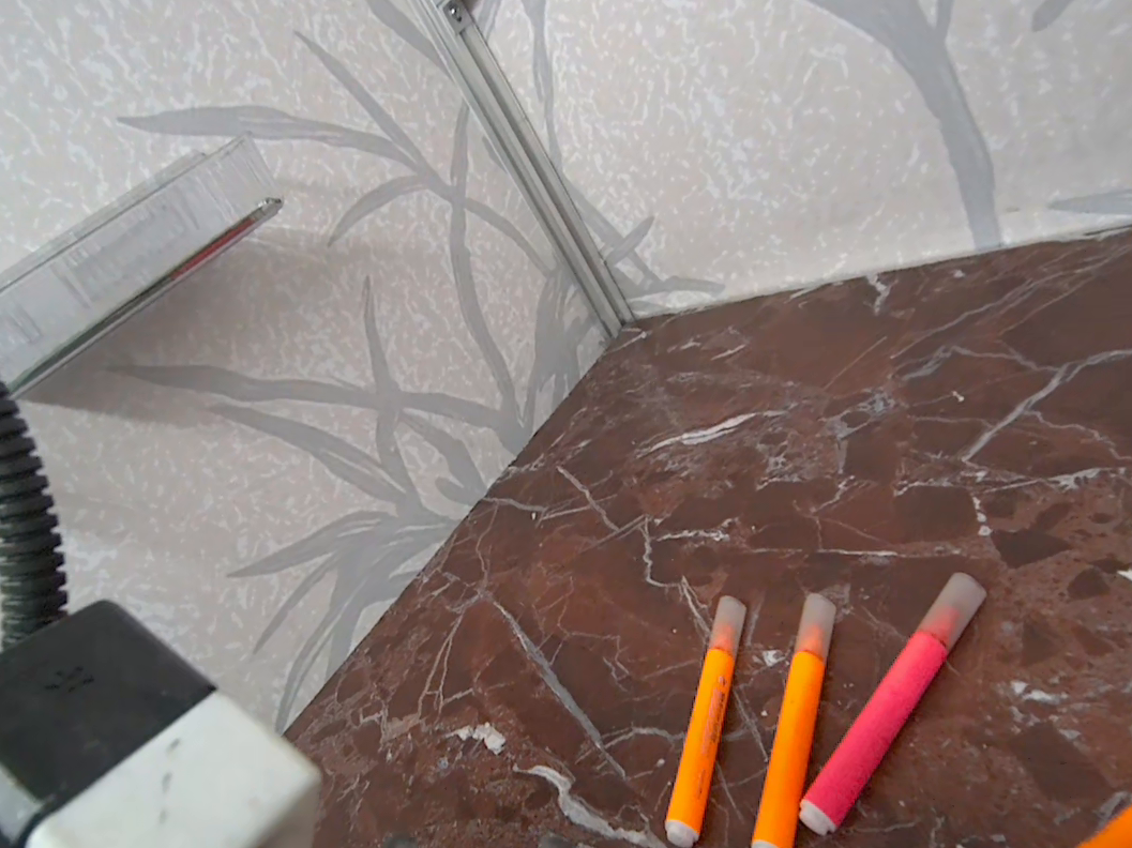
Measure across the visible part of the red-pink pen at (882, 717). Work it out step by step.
Physical size ≈ 13.4 cm
Opposite edges: (811, 828), (973, 578)
Size in pixels = √((973 - 811)² + (828 - 578)²) = 298 px
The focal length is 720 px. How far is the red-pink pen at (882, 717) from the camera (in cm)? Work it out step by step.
Depth = focal length × physical size / size in pixels = 720 × 13.4 / 298 = 32.4 cm
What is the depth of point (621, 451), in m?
0.635
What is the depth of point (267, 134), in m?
0.673
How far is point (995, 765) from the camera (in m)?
0.287
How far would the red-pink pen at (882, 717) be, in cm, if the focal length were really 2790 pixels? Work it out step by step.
Depth = focal length × physical size / size in pixels = 2790 × 13.4 / 298 = 125.5 cm
